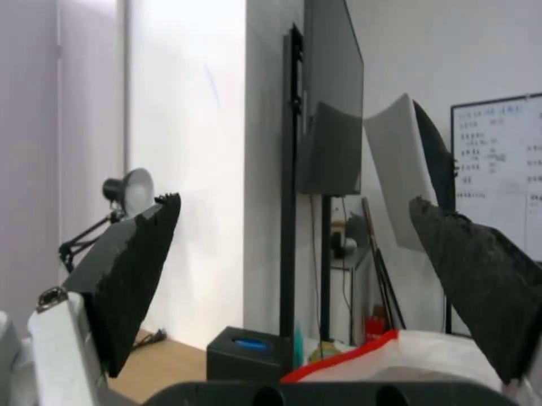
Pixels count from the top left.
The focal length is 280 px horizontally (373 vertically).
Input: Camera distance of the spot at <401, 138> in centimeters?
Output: 146
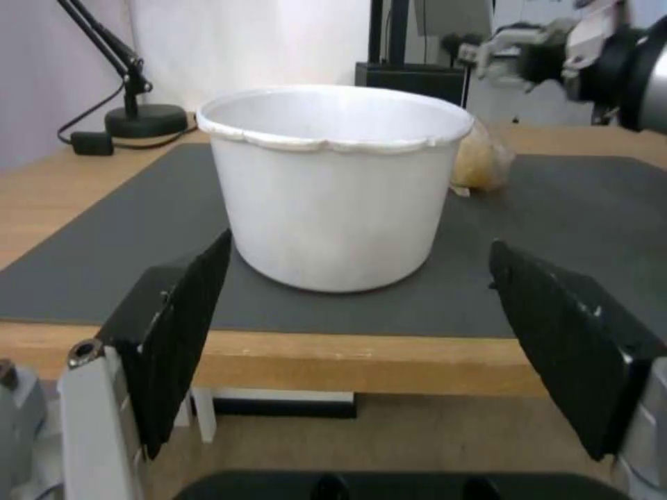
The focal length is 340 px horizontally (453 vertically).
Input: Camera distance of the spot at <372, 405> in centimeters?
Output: 124
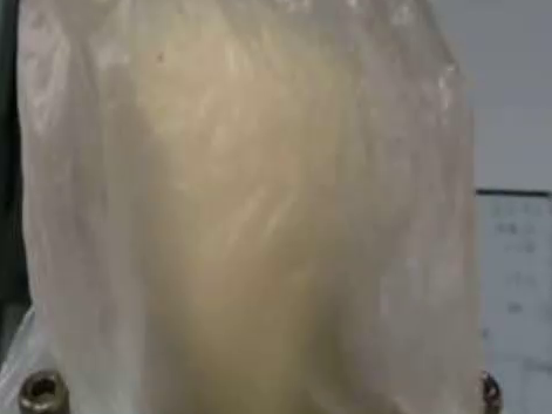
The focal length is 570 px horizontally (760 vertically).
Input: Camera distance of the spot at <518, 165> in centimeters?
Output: 304
